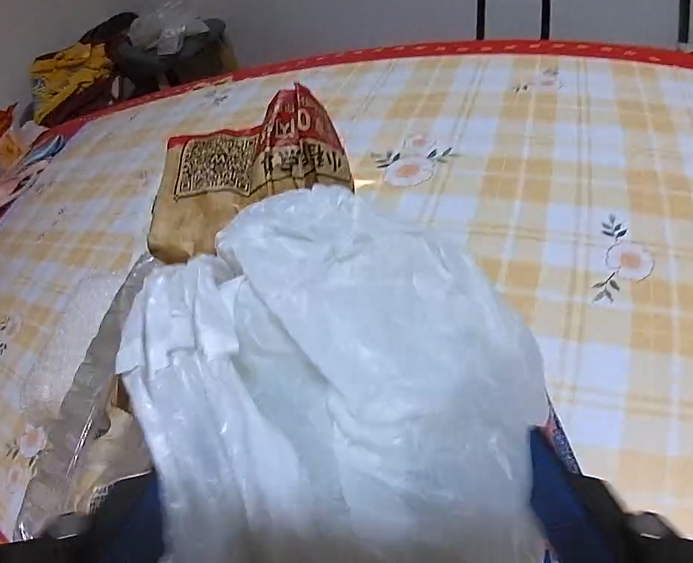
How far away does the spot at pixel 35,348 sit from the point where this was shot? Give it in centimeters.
36.1 cm

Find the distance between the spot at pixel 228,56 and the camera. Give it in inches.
51.2 in

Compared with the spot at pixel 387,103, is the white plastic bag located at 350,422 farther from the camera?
nope

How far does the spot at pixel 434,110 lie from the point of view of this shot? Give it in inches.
15.3 in

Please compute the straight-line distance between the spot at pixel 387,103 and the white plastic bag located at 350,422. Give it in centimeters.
39.0 cm

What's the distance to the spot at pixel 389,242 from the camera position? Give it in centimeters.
13.1 cm

